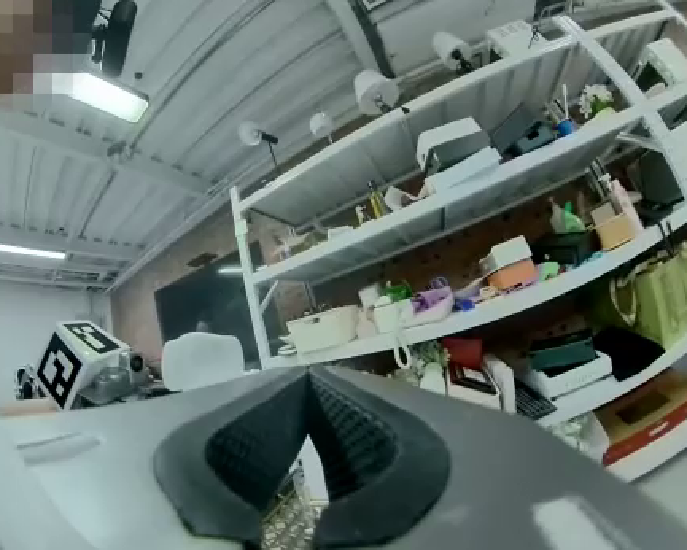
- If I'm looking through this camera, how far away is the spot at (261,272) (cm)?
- Approx. 108.6 centimetres.
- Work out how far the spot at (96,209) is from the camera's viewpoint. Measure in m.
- Approx. 1.770 metres.
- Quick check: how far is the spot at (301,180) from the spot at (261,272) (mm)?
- Approx. 488 millimetres.
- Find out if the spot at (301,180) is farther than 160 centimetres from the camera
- No.
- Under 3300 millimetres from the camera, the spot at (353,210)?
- Yes.
